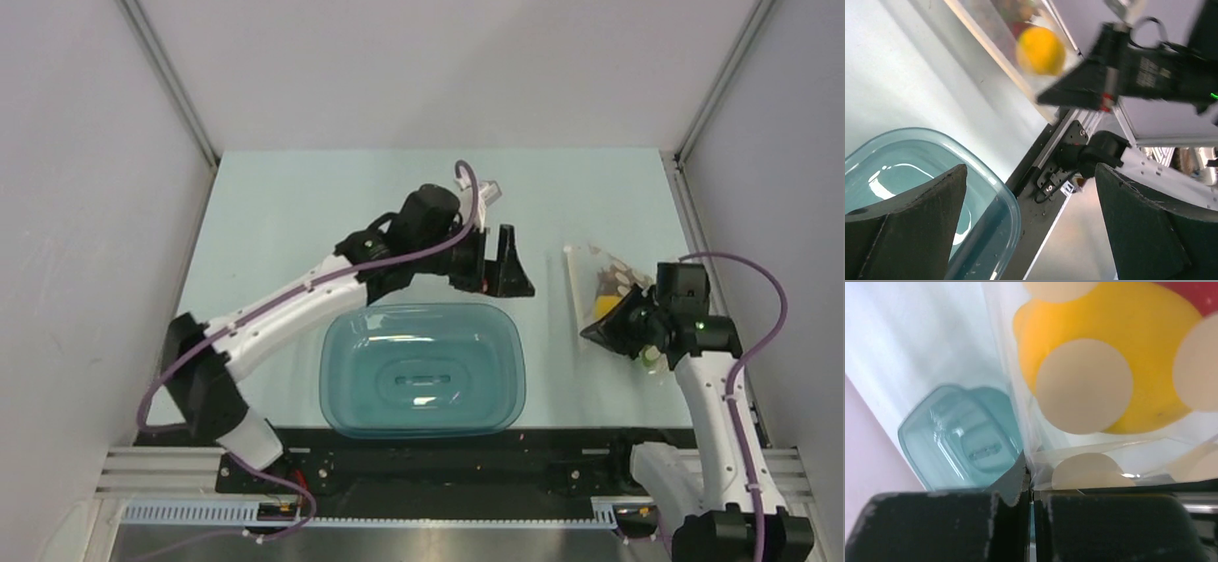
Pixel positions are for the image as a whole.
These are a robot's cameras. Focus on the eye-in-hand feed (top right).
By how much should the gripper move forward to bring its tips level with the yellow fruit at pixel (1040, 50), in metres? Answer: around 0.204 metres
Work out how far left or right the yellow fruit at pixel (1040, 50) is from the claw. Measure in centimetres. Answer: 1.7 centimetres to the right
